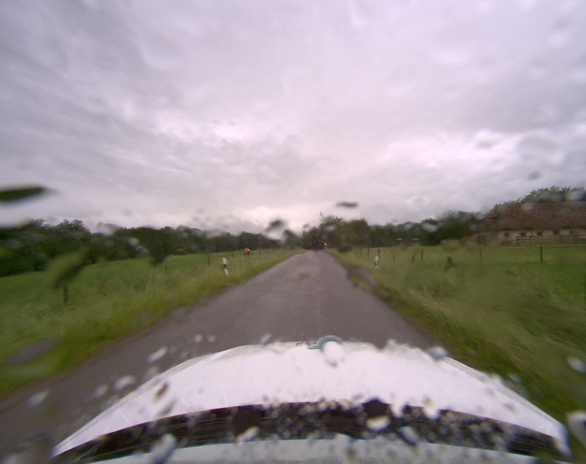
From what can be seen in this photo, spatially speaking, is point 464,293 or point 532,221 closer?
point 464,293

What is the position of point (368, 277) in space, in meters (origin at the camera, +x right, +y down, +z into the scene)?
(2.84, 1.66, 9.58)

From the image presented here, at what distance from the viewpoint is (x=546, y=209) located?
151 ft

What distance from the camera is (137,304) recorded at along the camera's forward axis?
650cm

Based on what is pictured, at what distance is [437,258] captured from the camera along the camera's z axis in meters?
16.3

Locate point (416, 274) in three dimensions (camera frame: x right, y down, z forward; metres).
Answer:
(3.85, 1.29, 7.88)

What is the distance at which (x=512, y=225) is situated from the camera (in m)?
43.6

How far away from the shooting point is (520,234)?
43.4 metres

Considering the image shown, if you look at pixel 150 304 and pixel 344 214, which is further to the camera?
pixel 344 214

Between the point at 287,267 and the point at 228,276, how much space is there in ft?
21.0

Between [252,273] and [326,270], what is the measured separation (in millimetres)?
4117

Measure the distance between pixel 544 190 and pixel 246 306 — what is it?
7981cm

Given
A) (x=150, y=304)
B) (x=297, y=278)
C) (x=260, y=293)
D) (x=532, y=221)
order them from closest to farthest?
(x=150, y=304)
(x=260, y=293)
(x=297, y=278)
(x=532, y=221)

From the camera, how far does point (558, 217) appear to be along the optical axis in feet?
145

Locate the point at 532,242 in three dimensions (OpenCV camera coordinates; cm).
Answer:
(3511, 152, 3585)

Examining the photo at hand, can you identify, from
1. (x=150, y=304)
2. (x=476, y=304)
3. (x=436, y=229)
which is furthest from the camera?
(x=436, y=229)

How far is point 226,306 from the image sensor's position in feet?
23.1

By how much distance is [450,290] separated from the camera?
6.20 m

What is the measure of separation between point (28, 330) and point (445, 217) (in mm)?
80606

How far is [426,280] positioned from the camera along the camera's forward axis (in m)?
7.41

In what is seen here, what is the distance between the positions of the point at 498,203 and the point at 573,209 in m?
24.8

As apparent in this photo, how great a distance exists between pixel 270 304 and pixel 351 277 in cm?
561

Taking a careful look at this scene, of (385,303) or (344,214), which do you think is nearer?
(385,303)
